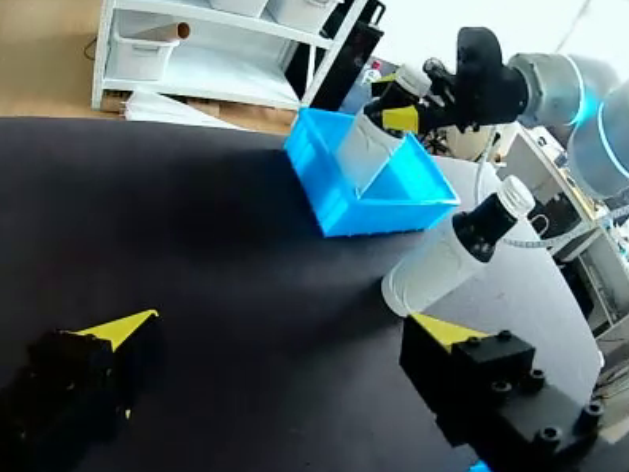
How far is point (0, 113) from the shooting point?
96.6 centimetres

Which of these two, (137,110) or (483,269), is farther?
(137,110)

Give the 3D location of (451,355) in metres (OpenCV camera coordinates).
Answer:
(0.035, 0.031, 0.077)

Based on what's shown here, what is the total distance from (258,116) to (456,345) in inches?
71.77

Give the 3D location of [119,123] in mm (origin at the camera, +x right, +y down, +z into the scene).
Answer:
(-243, -137, 351)

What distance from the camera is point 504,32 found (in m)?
2.14

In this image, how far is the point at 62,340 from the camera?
0.206 feet

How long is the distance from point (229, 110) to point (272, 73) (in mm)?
410

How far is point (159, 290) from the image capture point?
27.0 centimetres

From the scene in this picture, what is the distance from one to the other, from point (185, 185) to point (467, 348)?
1.116ft

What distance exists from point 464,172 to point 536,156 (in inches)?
77.46

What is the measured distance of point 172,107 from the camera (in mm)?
1328

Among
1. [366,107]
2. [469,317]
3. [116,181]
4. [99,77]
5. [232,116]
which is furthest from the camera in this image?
[232,116]

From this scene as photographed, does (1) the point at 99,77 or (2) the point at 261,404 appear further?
(1) the point at 99,77

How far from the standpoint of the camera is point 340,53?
1638mm

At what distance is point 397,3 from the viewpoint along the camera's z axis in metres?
1.83

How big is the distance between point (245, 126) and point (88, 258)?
1518mm

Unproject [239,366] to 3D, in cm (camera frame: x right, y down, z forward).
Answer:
(-6.1, 11.3, 26.6)

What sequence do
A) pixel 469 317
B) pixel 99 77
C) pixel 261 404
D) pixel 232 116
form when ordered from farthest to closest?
pixel 232 116 > pixel 99 77 > pixel 469 317 > pixel 261 404

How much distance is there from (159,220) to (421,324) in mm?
286

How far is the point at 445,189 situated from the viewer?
0.49 meters

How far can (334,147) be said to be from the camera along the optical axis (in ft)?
1.65

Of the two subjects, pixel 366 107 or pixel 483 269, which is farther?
pixel 483 269
